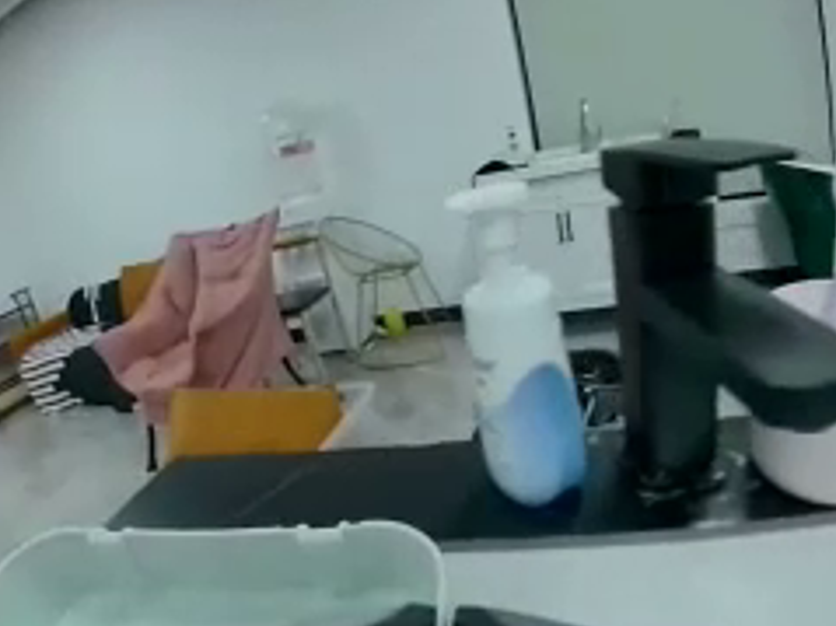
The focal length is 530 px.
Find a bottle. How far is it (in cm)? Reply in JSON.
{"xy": [526, 389], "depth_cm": 25.0}
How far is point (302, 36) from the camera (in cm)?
248.3
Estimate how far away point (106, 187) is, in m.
3.02
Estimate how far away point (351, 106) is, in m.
2.58
